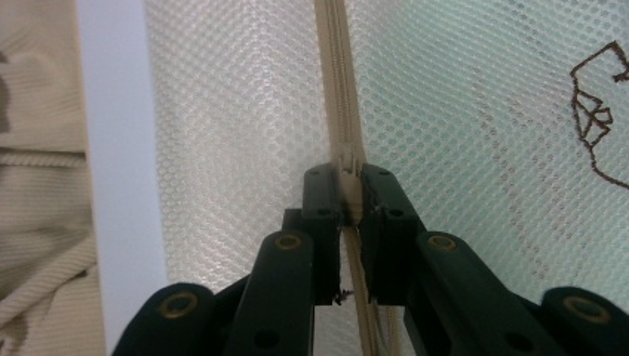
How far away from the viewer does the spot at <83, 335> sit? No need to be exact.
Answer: 0.19 m.
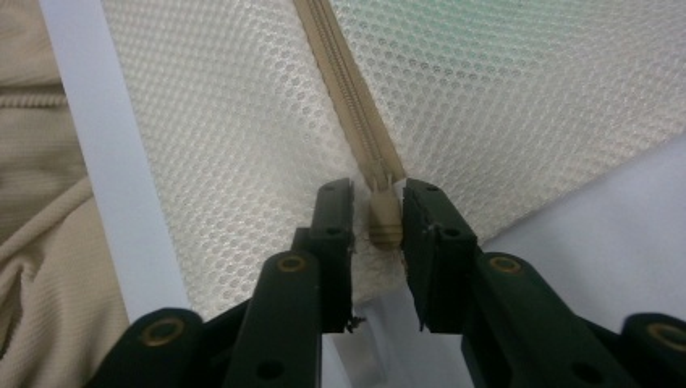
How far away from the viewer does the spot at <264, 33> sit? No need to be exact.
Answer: 0.14 m.
